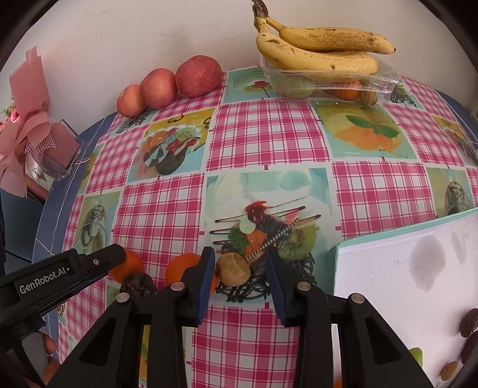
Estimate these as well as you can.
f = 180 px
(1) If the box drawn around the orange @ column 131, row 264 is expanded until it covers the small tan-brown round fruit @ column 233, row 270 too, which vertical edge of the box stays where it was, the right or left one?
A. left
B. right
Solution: A
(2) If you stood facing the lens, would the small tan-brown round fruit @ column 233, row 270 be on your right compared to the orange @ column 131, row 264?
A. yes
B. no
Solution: B
